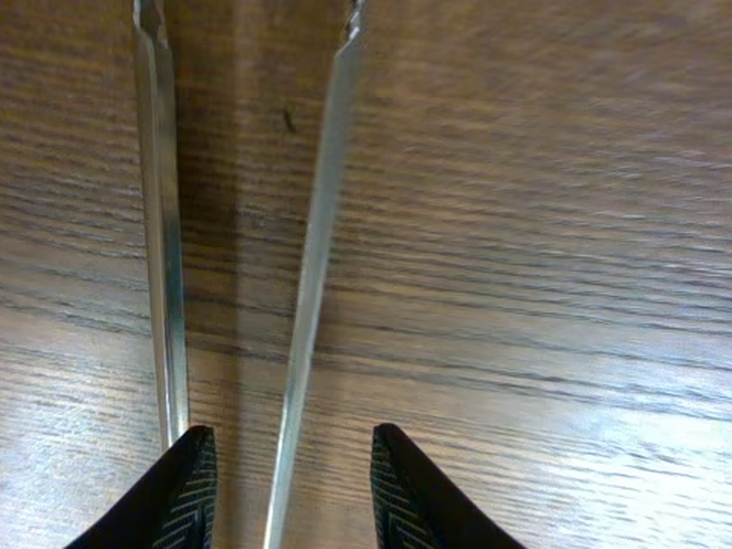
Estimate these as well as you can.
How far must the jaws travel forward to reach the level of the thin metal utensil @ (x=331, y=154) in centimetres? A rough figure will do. 3 centimeters
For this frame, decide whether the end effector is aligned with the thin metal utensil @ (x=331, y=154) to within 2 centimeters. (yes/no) no
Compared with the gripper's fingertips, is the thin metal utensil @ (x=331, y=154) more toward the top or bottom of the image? top
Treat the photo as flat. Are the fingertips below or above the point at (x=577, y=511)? above
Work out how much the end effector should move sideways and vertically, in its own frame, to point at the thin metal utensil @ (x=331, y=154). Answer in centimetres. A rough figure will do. right: 1 centimeter, then up: 5 centimeters
